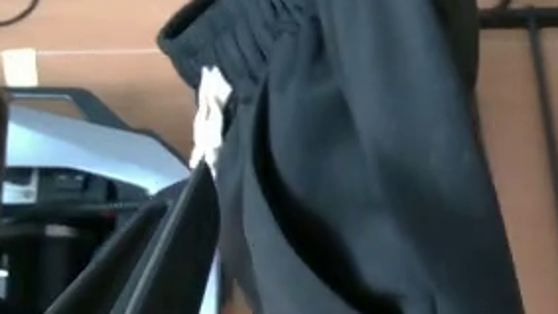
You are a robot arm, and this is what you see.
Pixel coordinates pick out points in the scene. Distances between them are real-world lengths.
<question>I want to know how far the point at <71, 76> is from the point at <14, 153>.</question>
<answer>Approximately 0.34 m.</answer>
<question>From where the camera stands, is the point at <14, 153> or the point at <71, 76> closer?</question>
<answer>The point at <14, 153>.</answer>
<question>Give me the depth of the point at <541, 208>.</question>
<answer>Approximately 1.27 m.</answer>
<question>Does the point at <523, 184> sit beyond the 0.8 m mark from the camera? Reply YES or NO.</question>
<answer>YES.</answer>
